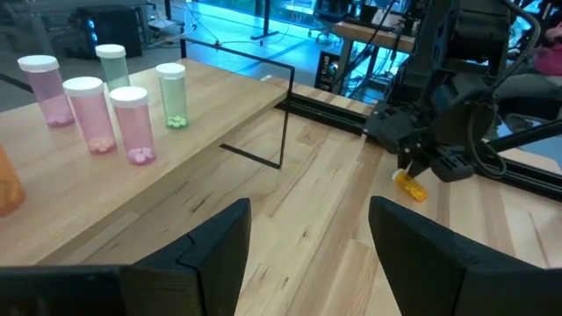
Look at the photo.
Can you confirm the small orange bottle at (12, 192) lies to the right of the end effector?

no

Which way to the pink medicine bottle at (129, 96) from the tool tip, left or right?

Left, as far as I can tell.

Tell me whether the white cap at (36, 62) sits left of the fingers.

yes

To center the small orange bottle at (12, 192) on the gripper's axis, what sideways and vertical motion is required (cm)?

Shift 19 cm to the left and 3 cm down.

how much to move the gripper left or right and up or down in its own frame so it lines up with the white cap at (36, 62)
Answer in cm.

Aligning the claw with the white cap at (36, 62) in gripper coordinates takes 22 cm to the left and 5 cm up.

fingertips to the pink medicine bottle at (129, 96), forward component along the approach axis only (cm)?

I'd say 12 cm.

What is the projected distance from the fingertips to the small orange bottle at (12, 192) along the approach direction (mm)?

73 mm ahead.

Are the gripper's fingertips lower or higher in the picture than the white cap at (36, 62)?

The gripper's fingertips are lower in the picture.

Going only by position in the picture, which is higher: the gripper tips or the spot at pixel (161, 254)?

The gripper tips are higher in the picture.

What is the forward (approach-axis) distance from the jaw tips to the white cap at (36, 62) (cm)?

About 16 cm.

